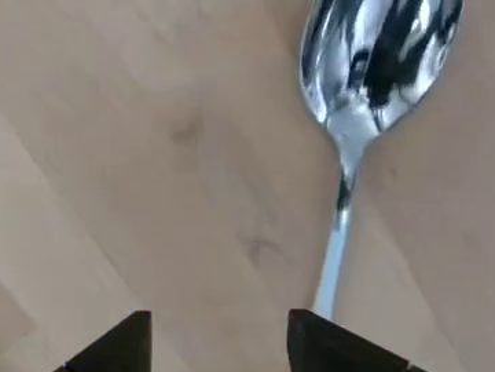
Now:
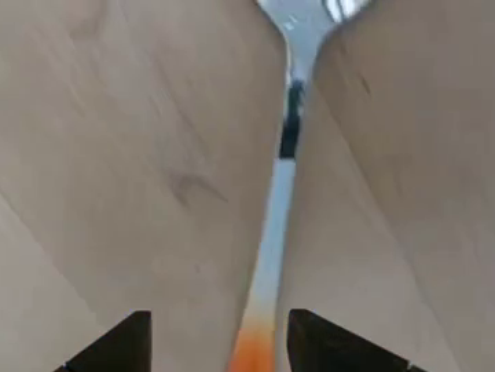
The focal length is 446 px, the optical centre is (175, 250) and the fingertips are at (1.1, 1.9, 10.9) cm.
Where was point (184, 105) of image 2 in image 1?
[258, 190]
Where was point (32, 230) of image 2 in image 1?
[129, 284]
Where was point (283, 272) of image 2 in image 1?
[335, 312]
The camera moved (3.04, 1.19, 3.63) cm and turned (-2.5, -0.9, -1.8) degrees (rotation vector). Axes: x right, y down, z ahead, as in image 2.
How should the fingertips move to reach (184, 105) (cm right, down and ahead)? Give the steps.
Match in image 1: (258, 190)
Lens distortion: small
Without the rotation = (258, 190) rotated by (2.5, 0.9, 1.8) degrees = (268, 173)
Shift in x = 268 − 184 = 84 px
Pixels from centre = 268 − 175 = 93 px
Depth = (focal length × move right − pixels from centre × move ahead) ÷ shift = (446 × 3.04 − 93 × 3.63) ÷ 84 = (1355.84 − 337.59) ÷ 84 = 1018.25 ÷ 84 = 12.1 cm
Right of the camera = (x − centre x) × depth ÷ focal length = (184 − 175) × 12.1 ÷ 446 = 0.2 cm
Down from the camera = (y − centre y) × depth ÷ focal length = (105 − 250) × 12.1 ÷ 446 = -3.9 cm
From the fingertips = (right, down, depth) − fingertips = (0.2, -3.9, 12.1) − (1.1, 1.9, 10.9) = (-0.9, -5.8, 1.2) cm
Between the fingers? no
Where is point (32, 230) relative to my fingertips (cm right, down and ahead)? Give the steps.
Match in image 1: (129, 284)
Lens distortion: small
Without the rotation = (129, 284) rotated by (2.5, 0.9, 1.8) degrees = (135, 263)
Shift in x = 135 − 32 = 103 px
Pixels from centre = 135 − 175 = -40 px
Depth = (focal length × move right − pixels from centre × move ahead) ÷ shift = (446 × 3.04 − (-40) × 3.63) ÷ 103 = (1355.84 − (-145.2)) ÷ 103 = 1501.04 ÷ 103 = 14.6 cm
Right of the camera = (x − centre x) × depth ÷ focal length = (32 − 175) × 14.6 ÷ 446 = -4.7 cm
Down from the camera = (y − centre y) × depth ÷ focal length = (230 − 250) × 14.6 ÷ 446 = -0.7 cm
From the fingertips = (right, down, depth) − fingertips = (-4.7, -0.7, 14.6) − (1.1, 1.9, 10.9) = (-5.8, -2.6, 3.7) cm
Between the fingers? no
